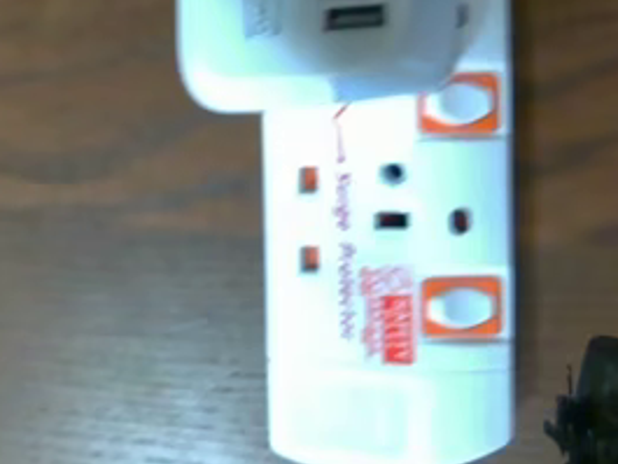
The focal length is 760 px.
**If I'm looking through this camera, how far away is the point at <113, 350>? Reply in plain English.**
The distance between the lens and the point at <113, 350> is 26.0 cm.

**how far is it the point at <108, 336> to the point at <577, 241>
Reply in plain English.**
Straight-line distance, the point at <108, 336> to the point at <577, 241>: 15.0 cm.

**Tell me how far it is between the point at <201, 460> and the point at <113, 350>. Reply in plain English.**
The point at <201, 460> and the point at <113, 350> sit about 4.7 cm from each other.

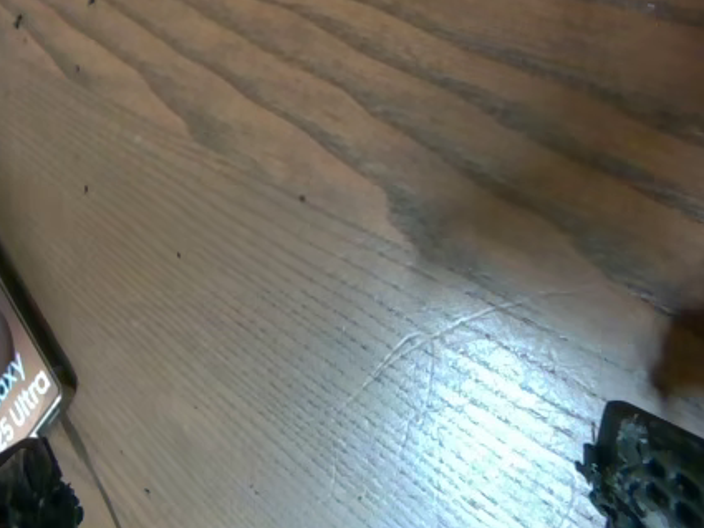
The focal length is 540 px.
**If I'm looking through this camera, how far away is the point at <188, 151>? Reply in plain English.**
The distance between the lens and the point at <188, 151> is 17.5 cm.

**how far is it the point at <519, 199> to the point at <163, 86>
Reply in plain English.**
Straight-line distance, the point at <519, 199> to the point at <163, 86>: 12.5 cm.

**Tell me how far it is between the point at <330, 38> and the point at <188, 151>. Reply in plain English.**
The point at <330, 38> and the point at <188, 151> sit about 6.5 cm from each other.

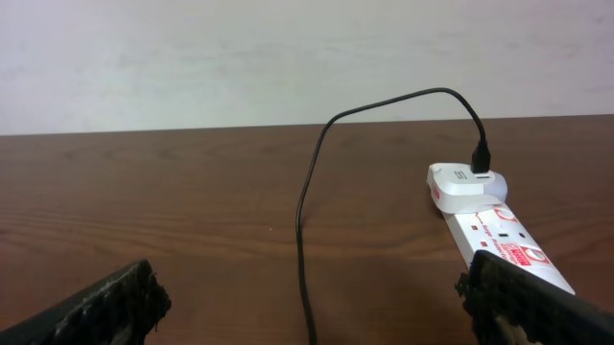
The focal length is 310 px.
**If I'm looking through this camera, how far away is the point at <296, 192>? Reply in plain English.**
The distance between the lens and the point at <296, 192> is 42.0 cm.

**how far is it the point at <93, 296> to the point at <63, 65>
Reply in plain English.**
Straight-line distance, the point at <93, 296> to the point at <63, 65>: 72.2 cm.

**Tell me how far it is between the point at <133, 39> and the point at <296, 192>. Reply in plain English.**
The point at <133, 39> and the point at <296, 192> sit about 43.0 cm from each other.

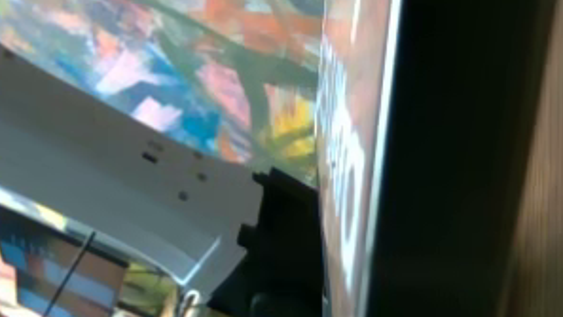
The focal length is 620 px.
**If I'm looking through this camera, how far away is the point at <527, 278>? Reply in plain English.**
The distance between the lens and the point at <527, 278> is 36.3 cm.

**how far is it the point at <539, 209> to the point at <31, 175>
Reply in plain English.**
Straight-line distance, the point at <539, 209> to the point at <31, 175>: 29.4 cm.

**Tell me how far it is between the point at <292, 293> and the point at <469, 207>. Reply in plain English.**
The point at <292, 293> and the point at <469, 207> sit about 30.4 cm from each other.

